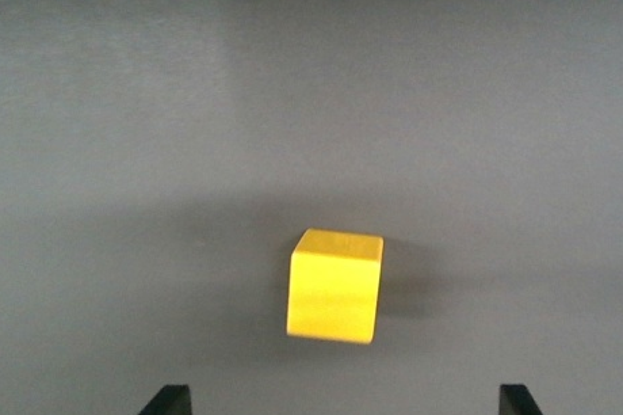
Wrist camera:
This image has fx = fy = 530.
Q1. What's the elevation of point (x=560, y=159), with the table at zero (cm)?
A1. Around 0.0 cm.

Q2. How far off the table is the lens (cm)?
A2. Around 32.1 cm.

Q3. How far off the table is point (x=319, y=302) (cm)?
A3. Around 5.4 cm.

